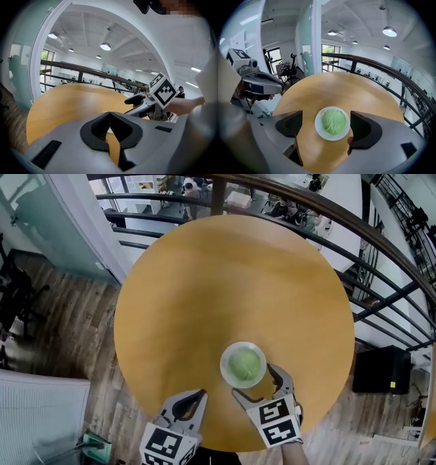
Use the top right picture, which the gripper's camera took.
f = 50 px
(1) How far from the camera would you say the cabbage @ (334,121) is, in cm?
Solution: ~17.9 centimetres.
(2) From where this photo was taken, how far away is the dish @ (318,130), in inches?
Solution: ~6.5 inches.
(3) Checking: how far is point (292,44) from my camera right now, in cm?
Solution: ~245.7 centimetres.
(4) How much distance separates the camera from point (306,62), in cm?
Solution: ~139.0 centimetres.
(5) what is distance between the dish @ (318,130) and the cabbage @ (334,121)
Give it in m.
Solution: ~0.072 metres.
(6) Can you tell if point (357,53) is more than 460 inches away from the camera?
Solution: Nope.
